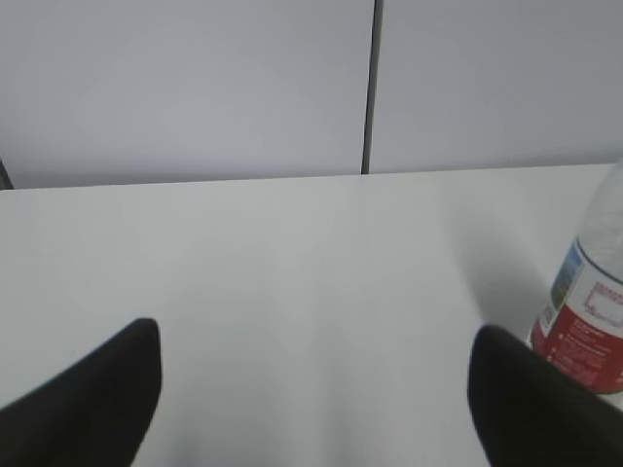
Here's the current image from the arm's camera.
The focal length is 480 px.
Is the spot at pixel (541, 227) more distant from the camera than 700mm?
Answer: No.
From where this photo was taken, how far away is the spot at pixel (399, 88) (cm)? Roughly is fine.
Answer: About 48cm.
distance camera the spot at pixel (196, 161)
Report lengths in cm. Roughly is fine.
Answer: About 52cm.
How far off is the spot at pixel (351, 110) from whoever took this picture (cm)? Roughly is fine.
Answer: About 49cm.
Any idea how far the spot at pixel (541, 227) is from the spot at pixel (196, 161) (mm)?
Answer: About 355mm.
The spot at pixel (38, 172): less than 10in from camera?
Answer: No.
